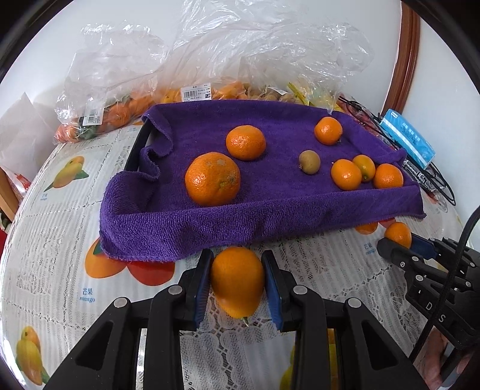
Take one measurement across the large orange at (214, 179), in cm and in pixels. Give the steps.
Real span ≈ 4.1 cm
Edges: (184, 179), (240, 179)
Span in the image = 240 − 184 = 56 px
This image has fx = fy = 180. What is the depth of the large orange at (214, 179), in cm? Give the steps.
Depth = focal length × real span ÷ span in the image = 180 × 4.1 ÷ 56 = 13.2 cm
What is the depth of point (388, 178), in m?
0.159
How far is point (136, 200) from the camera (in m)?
0.124
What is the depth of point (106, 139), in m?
0.220
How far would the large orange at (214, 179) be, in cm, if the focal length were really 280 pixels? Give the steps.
Depth = focal length × real span ÷ span in the image = 280 × 4.1 ÷ 56 = 20.5 cm
